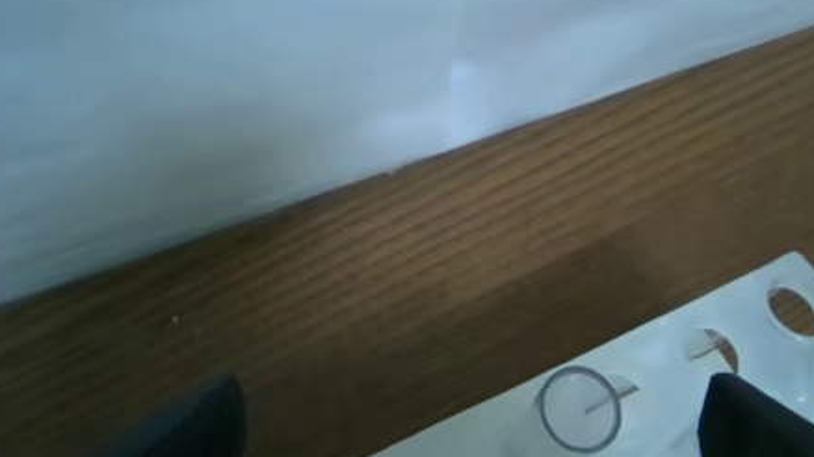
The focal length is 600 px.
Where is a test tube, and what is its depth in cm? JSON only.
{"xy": [569, 422], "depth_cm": 15.7}
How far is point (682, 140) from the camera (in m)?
0.331
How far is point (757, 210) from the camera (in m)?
0.306
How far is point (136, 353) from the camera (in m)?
0.252
